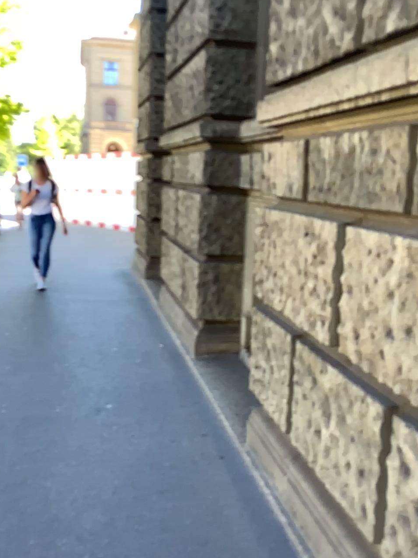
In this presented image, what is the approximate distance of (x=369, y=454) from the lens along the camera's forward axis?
213 cm

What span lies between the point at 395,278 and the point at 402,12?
0.74 meters

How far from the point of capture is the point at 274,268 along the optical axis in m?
3.12

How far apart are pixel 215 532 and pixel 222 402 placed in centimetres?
154

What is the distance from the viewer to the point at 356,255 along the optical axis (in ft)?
7.36

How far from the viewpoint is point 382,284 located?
2.05 meters

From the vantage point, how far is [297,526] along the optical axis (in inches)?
106

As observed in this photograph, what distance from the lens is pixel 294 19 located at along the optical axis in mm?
2958

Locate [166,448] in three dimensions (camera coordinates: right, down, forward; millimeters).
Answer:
(-224, 898, 3649)

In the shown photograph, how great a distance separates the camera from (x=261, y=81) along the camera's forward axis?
483cm

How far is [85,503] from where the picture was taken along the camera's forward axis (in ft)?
9.89

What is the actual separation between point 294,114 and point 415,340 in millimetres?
1286

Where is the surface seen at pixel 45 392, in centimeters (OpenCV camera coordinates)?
(-107, 74, 450)

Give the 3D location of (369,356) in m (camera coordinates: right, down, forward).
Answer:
(0.50, 0.24, 2.15)

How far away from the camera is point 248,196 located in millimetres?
4773
